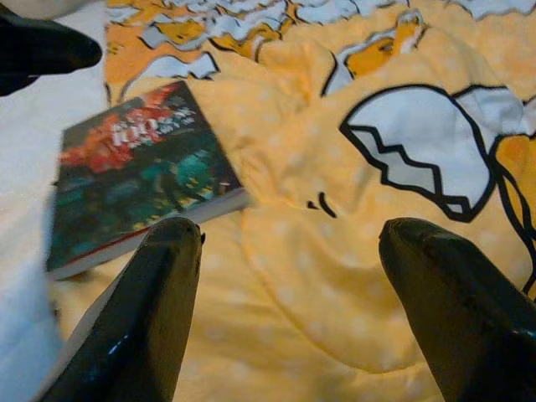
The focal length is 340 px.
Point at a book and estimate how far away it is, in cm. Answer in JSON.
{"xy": [135, 185], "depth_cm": 26.7}
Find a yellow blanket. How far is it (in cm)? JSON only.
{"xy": [352, 252], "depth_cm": 21.8}
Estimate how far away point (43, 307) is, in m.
0.249
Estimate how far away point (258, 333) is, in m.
0.201
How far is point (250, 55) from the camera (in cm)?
46.7
